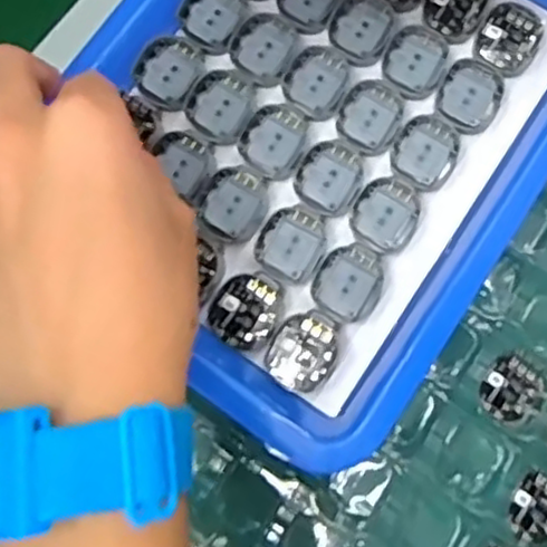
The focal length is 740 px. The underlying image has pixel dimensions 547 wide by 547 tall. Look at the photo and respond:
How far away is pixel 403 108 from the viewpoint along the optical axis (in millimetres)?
283

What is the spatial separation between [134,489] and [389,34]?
19.4cm

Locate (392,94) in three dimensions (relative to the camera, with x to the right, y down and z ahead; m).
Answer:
(0.047, -0.071, 0.284)

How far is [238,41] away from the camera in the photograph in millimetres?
292

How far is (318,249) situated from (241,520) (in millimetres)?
111

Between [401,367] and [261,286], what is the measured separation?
0.06 metres

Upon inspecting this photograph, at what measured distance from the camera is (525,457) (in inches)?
11.64

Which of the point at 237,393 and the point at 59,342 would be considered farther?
the point at 237,393

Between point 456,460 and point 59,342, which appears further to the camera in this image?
point 456,460

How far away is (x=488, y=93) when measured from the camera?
0.28 metres

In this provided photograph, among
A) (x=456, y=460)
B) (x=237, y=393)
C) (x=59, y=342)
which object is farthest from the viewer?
(x=456, y=460)

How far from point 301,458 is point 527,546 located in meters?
0.10

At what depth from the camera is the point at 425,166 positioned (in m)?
0.28

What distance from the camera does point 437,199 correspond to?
0.28 metres

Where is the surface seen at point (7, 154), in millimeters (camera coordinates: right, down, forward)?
(-69, -32, 203)

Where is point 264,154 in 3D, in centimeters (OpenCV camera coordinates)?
(-0.3, -4.6, 28.7)

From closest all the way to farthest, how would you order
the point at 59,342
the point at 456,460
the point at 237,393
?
the point at 59,342 → the point at 237,393 → the point at 456,460

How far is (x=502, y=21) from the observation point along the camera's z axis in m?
0.28

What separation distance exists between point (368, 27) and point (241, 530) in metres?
0.20

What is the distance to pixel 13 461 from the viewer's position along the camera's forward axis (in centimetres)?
17.7

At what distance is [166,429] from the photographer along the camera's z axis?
0.19 meters

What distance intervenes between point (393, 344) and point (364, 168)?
6.7 centimetres
